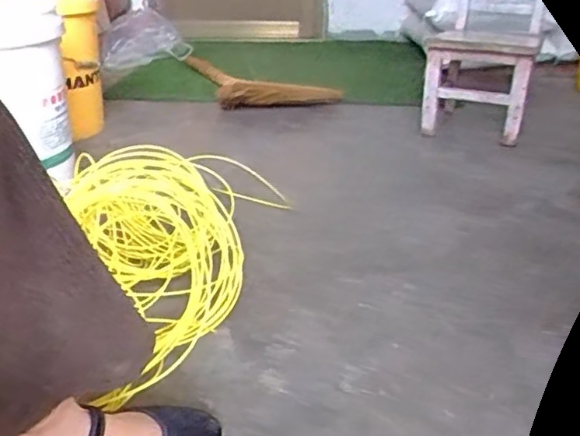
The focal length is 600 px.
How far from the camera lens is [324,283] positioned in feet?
3.11

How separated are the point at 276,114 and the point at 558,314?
1.15 m

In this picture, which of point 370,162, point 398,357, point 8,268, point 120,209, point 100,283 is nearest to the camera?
point 8,268

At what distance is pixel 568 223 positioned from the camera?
1178 mm

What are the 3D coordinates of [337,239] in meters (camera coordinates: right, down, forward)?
(0.088, 0.039, 1.093)

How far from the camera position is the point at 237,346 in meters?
0.80

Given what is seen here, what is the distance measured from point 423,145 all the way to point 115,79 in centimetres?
132.8

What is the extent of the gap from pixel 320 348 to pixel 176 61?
1.70 m

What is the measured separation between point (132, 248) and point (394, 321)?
40.3cm

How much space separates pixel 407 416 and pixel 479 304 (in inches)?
10.77

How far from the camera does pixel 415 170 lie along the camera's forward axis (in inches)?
56.27

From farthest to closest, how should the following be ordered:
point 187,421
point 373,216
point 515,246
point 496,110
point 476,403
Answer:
point 496,110 > point 373,216 > point 515,246 > point 476,403 > point 187,421

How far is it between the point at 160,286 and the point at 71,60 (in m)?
0.79

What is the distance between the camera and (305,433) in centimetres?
65.7

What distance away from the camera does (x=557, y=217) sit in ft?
3.95

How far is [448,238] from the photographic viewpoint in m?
1.10

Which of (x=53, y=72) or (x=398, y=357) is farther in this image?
(x=53, y=72)

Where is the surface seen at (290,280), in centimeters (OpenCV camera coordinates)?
(0.1, 10.0, 94.9)

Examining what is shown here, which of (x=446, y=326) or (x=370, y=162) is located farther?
(x=370, y=162)

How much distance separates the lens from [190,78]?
7.281 feet

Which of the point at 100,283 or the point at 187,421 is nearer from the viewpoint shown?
the point at 100,283

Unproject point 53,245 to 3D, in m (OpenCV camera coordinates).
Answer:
(-0.161, 0.019, 0.405)

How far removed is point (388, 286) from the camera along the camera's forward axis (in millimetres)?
943
